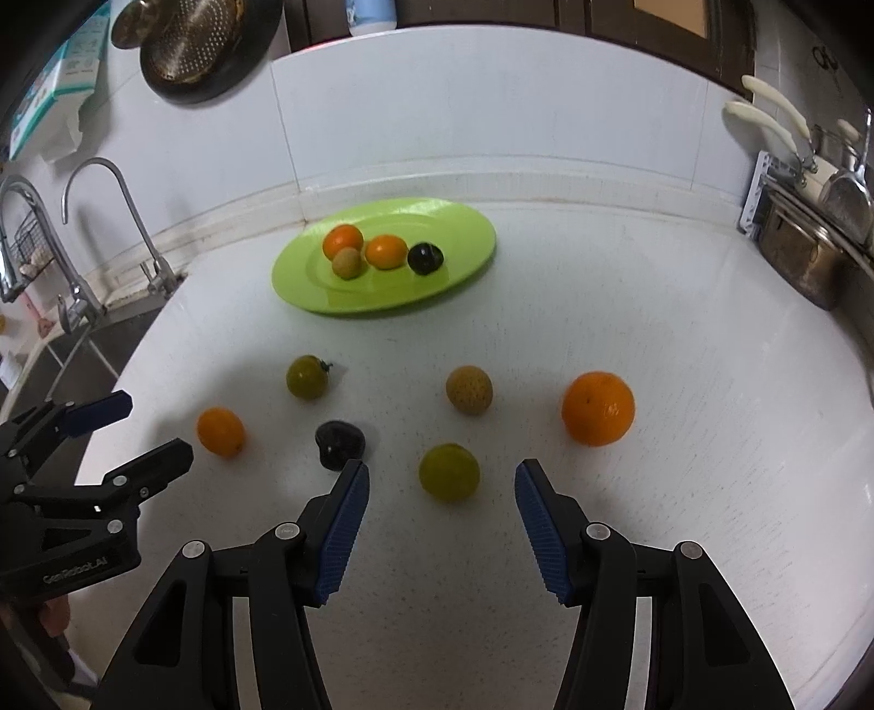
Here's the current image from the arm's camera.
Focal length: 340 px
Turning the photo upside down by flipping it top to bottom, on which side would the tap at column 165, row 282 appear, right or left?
left
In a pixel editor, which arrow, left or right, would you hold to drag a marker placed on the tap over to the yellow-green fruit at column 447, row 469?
right
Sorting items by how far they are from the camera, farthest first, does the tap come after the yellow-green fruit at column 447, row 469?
no
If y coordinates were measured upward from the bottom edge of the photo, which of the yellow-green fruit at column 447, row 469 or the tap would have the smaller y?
the yellow-green fruit
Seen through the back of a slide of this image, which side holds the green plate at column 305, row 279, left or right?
right
